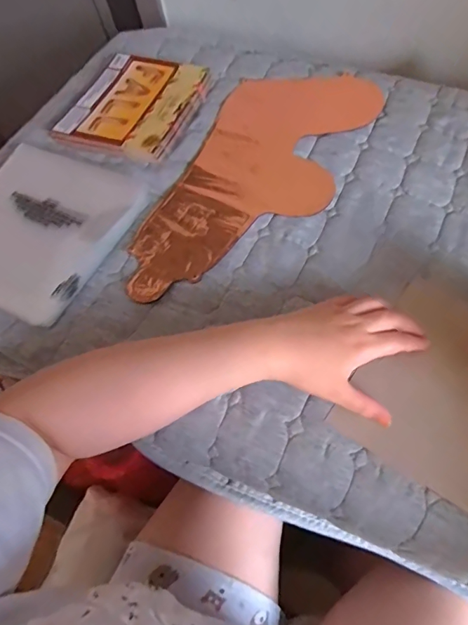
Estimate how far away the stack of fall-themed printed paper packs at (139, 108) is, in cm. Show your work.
Edges: (51, 134), (208, 71)
Actual size ≈ 25.0 cm
Size in pixels = √((208 − 51)² + (134 − 71)²) = 169 px
Focal length ≈ 410 px
Distance = focal length × actual size / size in pixels = 410 × 25.0 / 169 = 60.7 cm
